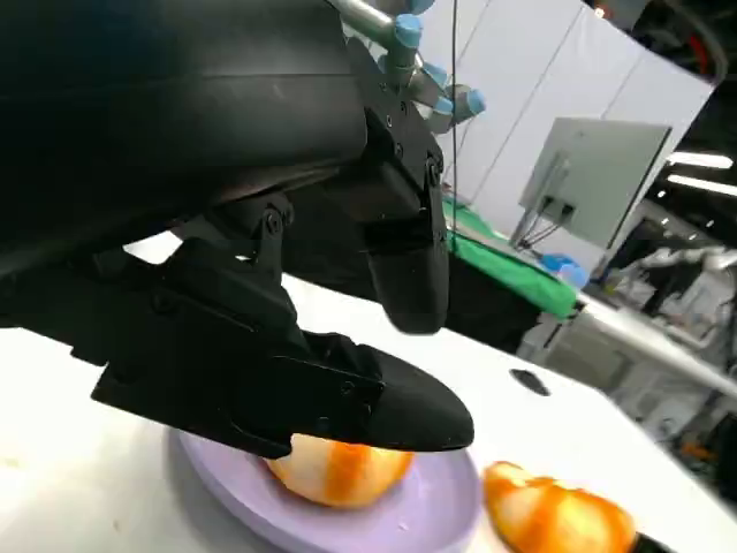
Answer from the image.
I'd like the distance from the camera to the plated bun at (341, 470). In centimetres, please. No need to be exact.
approx. 23 cm
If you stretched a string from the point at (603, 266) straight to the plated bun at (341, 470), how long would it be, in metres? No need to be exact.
approx. 2.51 m
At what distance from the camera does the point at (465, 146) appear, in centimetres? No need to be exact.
approx. 213 cm
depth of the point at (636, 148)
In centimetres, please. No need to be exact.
approx. 124 cm
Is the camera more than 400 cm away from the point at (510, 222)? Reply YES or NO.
NO
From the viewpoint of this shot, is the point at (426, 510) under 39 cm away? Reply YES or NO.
YES
